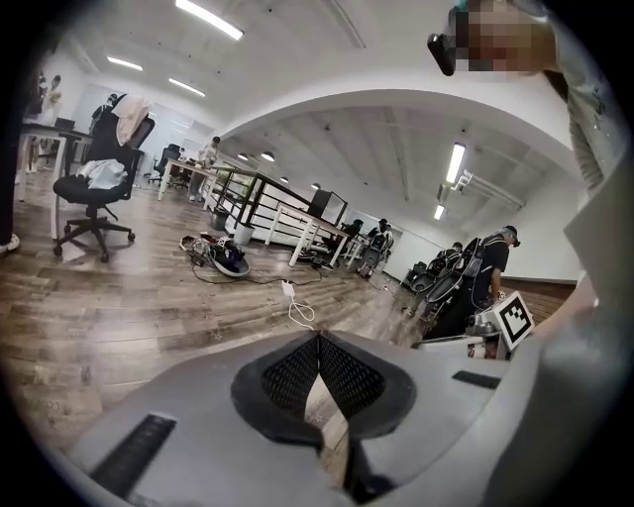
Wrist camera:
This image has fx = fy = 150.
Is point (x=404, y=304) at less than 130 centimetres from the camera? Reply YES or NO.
NO.

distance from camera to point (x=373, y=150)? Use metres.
3.557 metres.

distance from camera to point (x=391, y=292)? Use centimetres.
347.9 centimetres.

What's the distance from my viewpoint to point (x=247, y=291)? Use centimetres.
111.6 centimetres.

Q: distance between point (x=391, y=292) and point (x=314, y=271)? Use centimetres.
233.1 centimetres.

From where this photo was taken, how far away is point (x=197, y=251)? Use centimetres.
119.5 centimetres.

